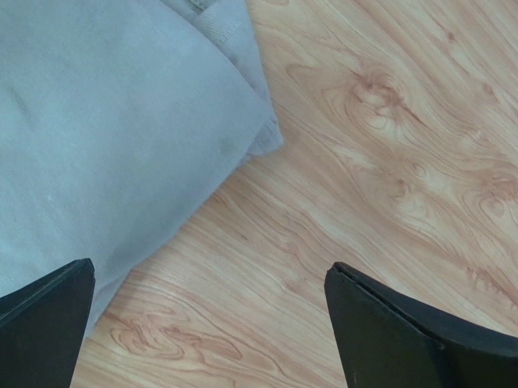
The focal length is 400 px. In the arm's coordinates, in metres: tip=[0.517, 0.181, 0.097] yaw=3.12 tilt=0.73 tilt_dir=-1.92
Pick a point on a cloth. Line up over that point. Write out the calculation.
Cloth: at (38, 123)
Where the gripper would land: (170, 228)
Gap right in the image ~ -0.063 m
Gap up in the image ~ 0.056 m
Image right, in the arm's axes = (cos(yaw), sin(yaw)) = (cos(3.12), sin(3.12)) = (-1.000, 0.022)
Image up, in the arm's axes = (-sin(yaw), cos(yaw)) = (-0.022, -1.000)
Move = gap right * image right + gap up * image up = -0.063 * (-1.000, 0.022) + 0.056 * (-0.022, -1.000) = (0.062, -0.057) m
New position = tip + move = (0.517, 0.181) + (0.062, -0.057) = (0.579, 0.124) m
Length of the move = sqrt(0.062**2 + (-0.057)**2) = 0.084 m
Lined up to begin with (within 0.02 m)? 0.084 >= 0.02, so no
